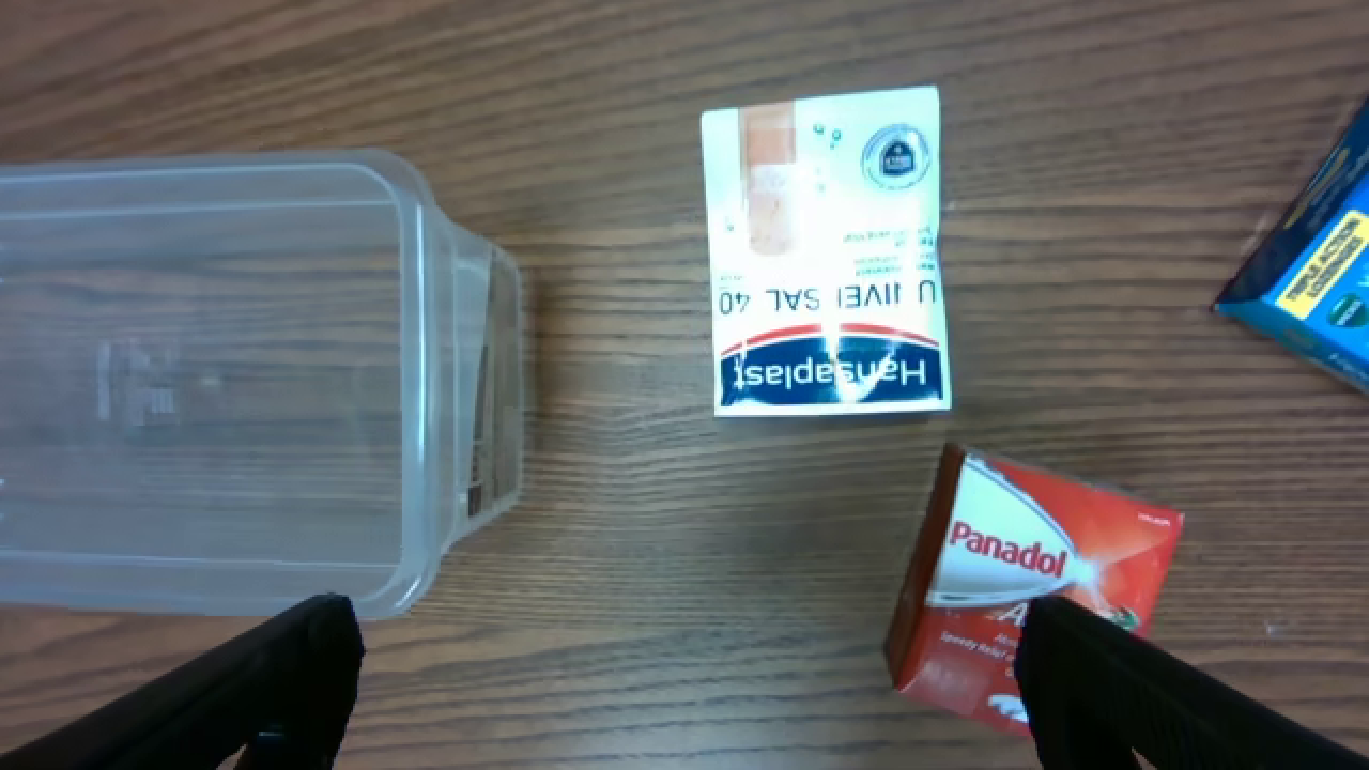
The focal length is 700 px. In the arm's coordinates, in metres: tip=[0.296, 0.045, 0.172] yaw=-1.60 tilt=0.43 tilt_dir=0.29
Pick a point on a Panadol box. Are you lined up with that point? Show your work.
Panadol box: at (1038, 578)
Spot straight below the gripper: (746, 463)
Gap right in the picture: about 0.099 m
Gap up in the picture: about -0.031 m
Picture right, in the arm's axes = (cos(yaw), sin(yaw)) = (cos(-1.60), sin(-1.60)) = (-0.029, -1.000)
Picture up, in the arm's axes = (-sin(yaw), cos(yaw)) = (1.000, -0.029)
Move = gap right * picture right + gap up * picture up = 0.099 * (-0.029, -1.000) + (-0.031) * (1.000, -0.029) = (-0.034, -0.098) m
Target = tip + move = (0.296, 0.045) + (-0.034, -0.098) = (0.262, -0.053) m
Length of the move = sqrt((-0.034)^2 + (-0.098)^2) = 0.104 m
Lined up (within 0.02 m)? 0.104 >= 0.02, so no
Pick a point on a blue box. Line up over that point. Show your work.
Blue box: at (1316, 257)
Spot straight below the gripper: (746, 463)
Gap right in the picture: about 0.176 m
Gap up in the picture: about 0.073 m
Picture right, in the arm's axes = (cos(yaw), sin(yaw)) = (cos(-1.60), sin(-1.60)) = (-0.029, -1.000)
Picture up, in the arm's axes = (-sin(yaw), cos(yaw)) = (1.000, -0.029)
Move = gap right * picture right + gap up * picture up = 0.176 * (-0.029, -1.000) + 0.073 * (1.000, -0.029) = (0.068, -0.178) m
Target = tip + move = (0.296, 0.045) + (0.068, -0.178) = (0.364, -0.133) m
Length of the move = sqrt(0.068^2 + (-0.178)^2) = 0.191 m
Already lined up (within 0.02 m)? 0.191 >= 0.02, so no
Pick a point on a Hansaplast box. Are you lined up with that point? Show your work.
Hansaplast box: at (833, 257)
Spot straight below the gripper: (746, 463)
Gap right in the picture: about 0.031 m
Gap up in the picture: about 0.075 m
Picture right, in the arm's axes = (cos(yaw), sin(yaw)) = (cos(-1.60), sin(-1.60)) = (-0.029, -1.000)
Picture up, in the arm's axes = (-sin(yaw), cos(yaw)) = (1.000, -0.029)
Move = gap right * picture right + gap up * picture up = 0.031 * (-0.029, -1.000) + 0.075 * (1.000, -0.029) = (0.074, -0.033) m
Target = tip + move = (0.296, 0.045) + (0.074, -0.033) = (0.370, 0.012) m
Length of the move = sqrt(0.074^2 + (-0.033)^2) = 0.081 m
Lined up (within 0.02 m)? 0.081 >= 0.02, so no
